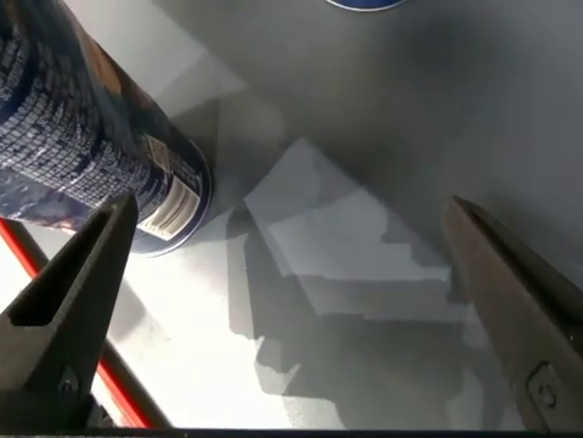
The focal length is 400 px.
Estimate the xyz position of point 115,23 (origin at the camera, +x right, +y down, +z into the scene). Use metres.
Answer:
(-0.108, -0.120, 0.234)

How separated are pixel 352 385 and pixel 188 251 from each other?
0.334 ft

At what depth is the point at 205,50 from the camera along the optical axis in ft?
0.740

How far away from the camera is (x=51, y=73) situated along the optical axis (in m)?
0.092

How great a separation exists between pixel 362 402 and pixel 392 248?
71 millimetres

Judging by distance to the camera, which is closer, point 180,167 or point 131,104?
point 131,104

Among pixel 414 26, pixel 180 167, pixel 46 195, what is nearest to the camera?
pixel 46 195

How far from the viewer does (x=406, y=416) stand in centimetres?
17.6

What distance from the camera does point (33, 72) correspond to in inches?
3.39

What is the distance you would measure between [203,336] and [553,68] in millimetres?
219

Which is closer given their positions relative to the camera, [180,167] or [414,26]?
[180,167]

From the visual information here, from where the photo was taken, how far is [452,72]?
21.1 centimetres

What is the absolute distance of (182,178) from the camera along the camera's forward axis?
0.565 feet

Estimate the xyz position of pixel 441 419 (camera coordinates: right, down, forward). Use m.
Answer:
(0.065, 0.087, 0.176)

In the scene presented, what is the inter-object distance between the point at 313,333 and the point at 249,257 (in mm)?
48

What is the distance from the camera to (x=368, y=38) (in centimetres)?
21.9

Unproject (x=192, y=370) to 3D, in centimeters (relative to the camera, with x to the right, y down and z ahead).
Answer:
(-4.8, 7.3, 18.9)

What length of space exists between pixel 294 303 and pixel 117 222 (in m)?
0.108

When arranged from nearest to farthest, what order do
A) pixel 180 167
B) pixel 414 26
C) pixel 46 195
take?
pixel 46 195
pixel 180 167
pixel 414 26

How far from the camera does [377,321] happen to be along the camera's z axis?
0.613 ft

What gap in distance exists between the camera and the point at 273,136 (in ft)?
0.694

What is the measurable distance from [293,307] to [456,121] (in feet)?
0.407

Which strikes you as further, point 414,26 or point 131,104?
point 414,26
